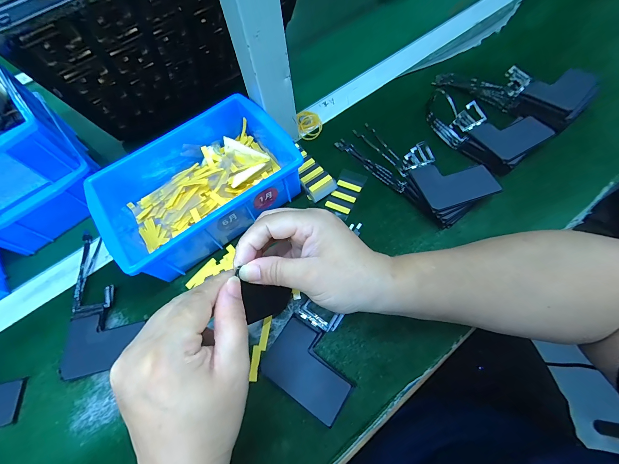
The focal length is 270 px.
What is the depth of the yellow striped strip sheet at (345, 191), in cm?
32.8
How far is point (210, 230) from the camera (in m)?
0.275
